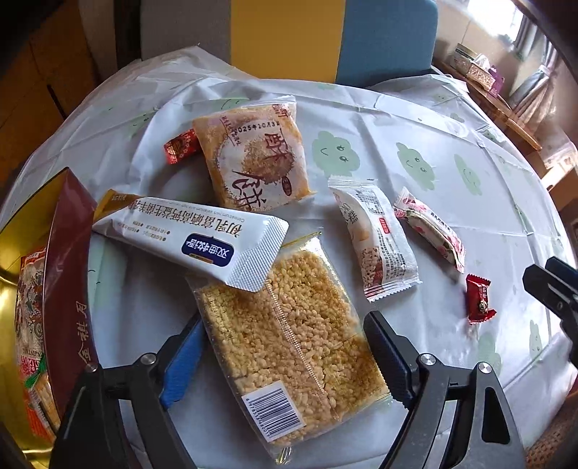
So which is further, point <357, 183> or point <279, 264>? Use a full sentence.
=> Checking point <357, 183> against point <279, 264>, the farther from the camera turns out to be point <357, 183>.
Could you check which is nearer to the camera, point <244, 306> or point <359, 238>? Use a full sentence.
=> Of point <244, 306> and point <359, 238>, the one in front from the camera's view is point <244, 306>.
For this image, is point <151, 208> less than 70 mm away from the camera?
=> Nope
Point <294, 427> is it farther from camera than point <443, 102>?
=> Nope
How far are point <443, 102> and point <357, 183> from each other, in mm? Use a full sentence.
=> The direct distance between point <443, 102> and point <357, 183> works out to 663 mm.
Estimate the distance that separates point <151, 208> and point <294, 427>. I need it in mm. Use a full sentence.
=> The estimated distance from point <294, 427> to point <151, 208> is 151 mm.
